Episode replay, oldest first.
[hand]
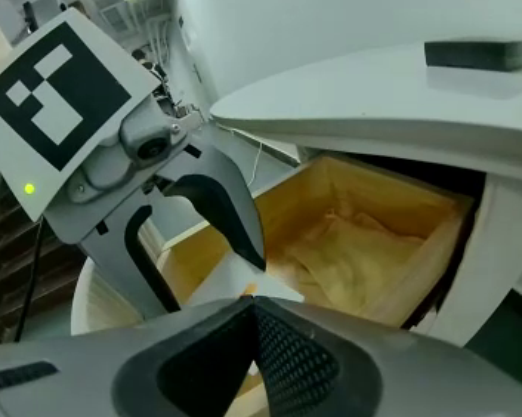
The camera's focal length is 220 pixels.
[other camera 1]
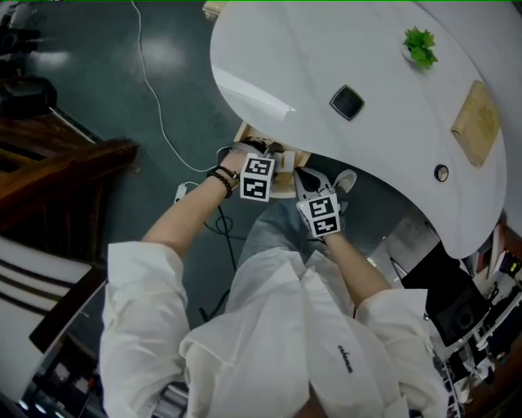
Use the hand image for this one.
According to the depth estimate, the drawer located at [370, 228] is 31.0 centimetres from the camera.
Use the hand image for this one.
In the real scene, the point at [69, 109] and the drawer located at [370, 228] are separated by 34.9 centimetres, point to point.
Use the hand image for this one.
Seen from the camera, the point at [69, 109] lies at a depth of 7.9 centimetres.
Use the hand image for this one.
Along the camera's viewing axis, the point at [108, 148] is 10.7 centimetres out.
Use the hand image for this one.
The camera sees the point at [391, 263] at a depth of 25.8 centimetres.
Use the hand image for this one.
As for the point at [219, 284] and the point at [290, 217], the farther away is the point at [290, 217].
